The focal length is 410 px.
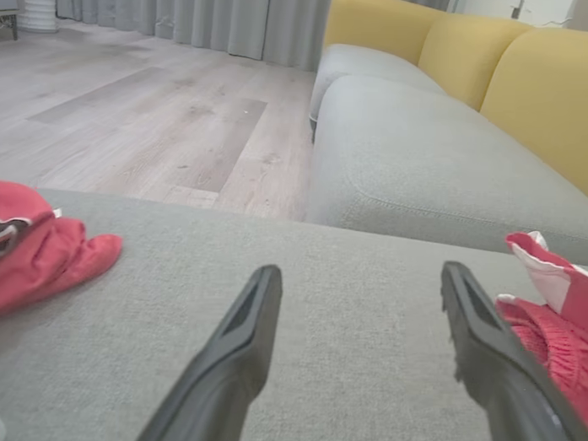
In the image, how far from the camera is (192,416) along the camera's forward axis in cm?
6.6

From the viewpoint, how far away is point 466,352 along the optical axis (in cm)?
7.6

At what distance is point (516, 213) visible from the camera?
0.63 m

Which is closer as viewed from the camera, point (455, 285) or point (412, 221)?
point (455, 285)

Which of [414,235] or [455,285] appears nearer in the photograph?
[455,285]

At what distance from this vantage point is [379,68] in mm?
1859

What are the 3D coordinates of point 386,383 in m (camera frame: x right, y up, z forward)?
(0.056, -0.100, 0.243)

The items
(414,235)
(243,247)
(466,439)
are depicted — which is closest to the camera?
(466,439)

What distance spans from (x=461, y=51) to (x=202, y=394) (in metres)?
2.10

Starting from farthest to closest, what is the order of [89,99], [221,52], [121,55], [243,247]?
[221,52] → [121,55] → [89,99] → [243,247]

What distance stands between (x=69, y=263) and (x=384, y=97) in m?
1.08

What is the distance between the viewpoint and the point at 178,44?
3502 mm

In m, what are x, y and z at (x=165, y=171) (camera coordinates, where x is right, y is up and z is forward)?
(-0.391, 0.150, 1.362)

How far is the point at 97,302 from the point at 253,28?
11.841 ft

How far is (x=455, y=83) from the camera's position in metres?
1.81

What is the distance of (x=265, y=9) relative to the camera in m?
3.44

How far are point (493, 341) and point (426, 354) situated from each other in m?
0.22

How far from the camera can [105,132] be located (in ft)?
5.13

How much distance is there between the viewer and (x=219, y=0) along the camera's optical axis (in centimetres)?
342.4

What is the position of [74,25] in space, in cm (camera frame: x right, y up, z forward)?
(-162.7, 145.9, 338.0)

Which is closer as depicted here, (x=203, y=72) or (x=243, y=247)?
(x=243, y=247)

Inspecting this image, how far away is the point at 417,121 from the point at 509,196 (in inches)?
15.57

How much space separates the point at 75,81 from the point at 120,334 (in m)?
2.14
